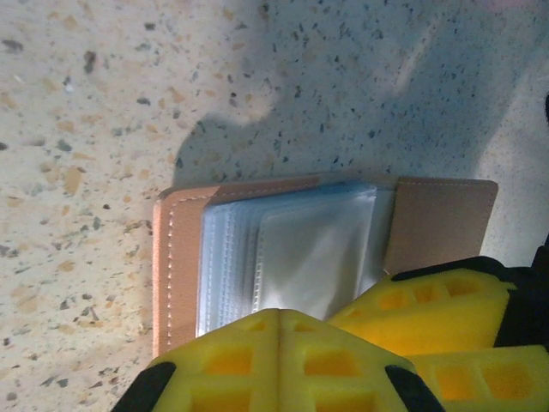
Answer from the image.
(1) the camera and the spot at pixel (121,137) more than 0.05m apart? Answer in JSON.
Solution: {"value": true}
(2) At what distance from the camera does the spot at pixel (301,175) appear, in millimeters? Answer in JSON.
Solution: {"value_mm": 117}
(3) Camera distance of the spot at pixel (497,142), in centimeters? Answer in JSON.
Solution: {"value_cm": 24.3}
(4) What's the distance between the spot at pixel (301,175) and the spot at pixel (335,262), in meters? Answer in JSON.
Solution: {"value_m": 0.033}
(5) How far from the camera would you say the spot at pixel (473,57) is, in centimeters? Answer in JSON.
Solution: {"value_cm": 17.8}
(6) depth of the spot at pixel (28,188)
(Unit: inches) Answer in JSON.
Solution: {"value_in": 2.6}
